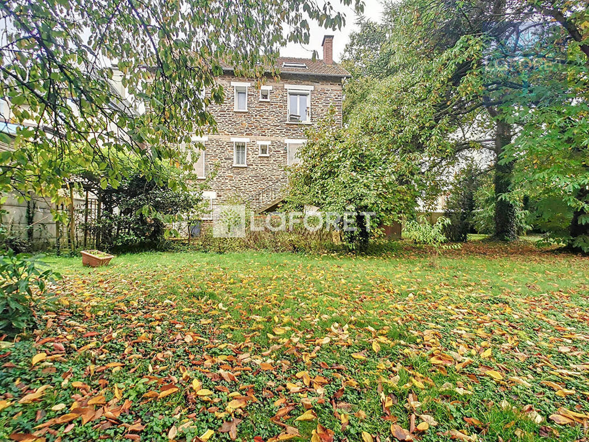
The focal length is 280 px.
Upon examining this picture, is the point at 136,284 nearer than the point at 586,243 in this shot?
Yes

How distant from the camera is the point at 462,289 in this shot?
475cm

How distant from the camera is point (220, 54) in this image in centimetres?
365

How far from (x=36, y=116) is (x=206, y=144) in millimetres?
13433

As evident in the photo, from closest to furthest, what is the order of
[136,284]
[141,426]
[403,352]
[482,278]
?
[141,426]
[403,352]
[136,284]
[482,278]

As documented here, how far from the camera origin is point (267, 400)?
78.0 inches

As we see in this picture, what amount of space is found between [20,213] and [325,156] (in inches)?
346

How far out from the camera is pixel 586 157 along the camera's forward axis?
6961 mm

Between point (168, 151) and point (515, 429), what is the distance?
133 inches

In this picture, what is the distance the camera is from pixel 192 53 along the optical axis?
168 inches

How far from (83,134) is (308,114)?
14699 mm

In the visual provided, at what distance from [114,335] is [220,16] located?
420 cm

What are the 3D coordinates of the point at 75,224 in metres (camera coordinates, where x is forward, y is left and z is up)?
(8.38, 6.67, -0.11)

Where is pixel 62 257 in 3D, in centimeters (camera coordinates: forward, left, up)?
(768, 648, -101)

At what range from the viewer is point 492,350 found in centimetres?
269

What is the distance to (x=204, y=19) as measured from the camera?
3.66m

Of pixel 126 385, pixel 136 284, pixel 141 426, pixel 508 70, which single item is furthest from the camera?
pixel 508 70

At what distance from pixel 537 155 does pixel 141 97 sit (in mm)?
8941

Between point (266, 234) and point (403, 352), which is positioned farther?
point (266, 234)

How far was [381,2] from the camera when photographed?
16188 millimetres

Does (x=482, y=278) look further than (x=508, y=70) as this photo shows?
No

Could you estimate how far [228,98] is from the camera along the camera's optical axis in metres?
15.4

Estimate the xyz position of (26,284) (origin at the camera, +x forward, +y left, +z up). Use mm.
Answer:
(2352, 2287, -545)
